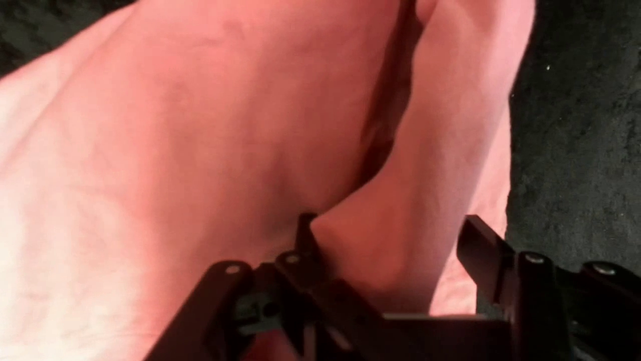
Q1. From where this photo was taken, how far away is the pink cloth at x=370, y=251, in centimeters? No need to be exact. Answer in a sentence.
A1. The depth of the pink cloth at x=370, y=251 is 12 centimeters.

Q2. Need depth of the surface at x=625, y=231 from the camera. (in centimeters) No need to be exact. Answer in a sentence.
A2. The surface at x=625, y=231 is at a depth of 22 centimeters.

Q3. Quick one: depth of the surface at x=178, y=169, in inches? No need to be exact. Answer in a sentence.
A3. The surface at x=178, y=169 appears at a camera distance of 5 inches.

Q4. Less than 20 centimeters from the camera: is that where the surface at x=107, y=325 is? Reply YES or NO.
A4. YES

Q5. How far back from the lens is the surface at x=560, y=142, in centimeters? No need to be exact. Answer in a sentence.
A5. The z-distance from the camera to the surface at x=560, y=142 is 19 centimeters.

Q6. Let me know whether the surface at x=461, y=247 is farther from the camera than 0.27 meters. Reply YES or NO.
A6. NO

